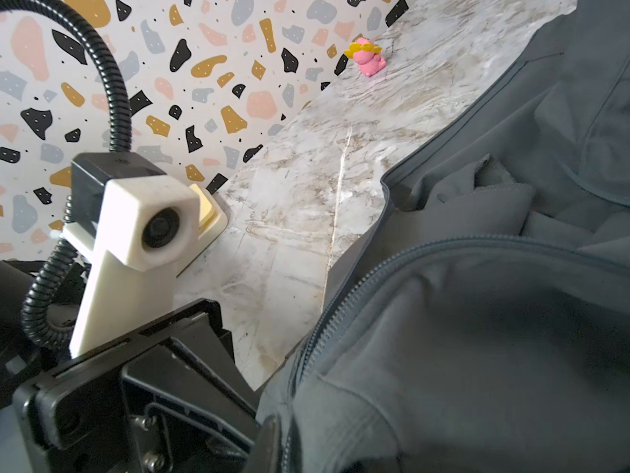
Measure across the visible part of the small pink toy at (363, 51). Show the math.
True size ≈ 5.9 cm
Edge pixels: (354, 42), (380, 69)
Size in the image = √((380 − 354)² + (69 − 42)²) = 37 px
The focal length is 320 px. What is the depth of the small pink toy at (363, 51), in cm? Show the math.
Distance from the camera = focal length × true size ÷ size in the image = 320 × 5.9 ÷ 37 = 51.0 cm
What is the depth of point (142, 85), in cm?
53.4
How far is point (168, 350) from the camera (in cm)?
14.7
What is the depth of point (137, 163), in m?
0.14
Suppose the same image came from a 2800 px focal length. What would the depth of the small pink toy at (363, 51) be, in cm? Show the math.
Distance from the camera = focal length × true size ÷ size in the image = 2800 × 5.9 ÷ 37 = 446.5 cm
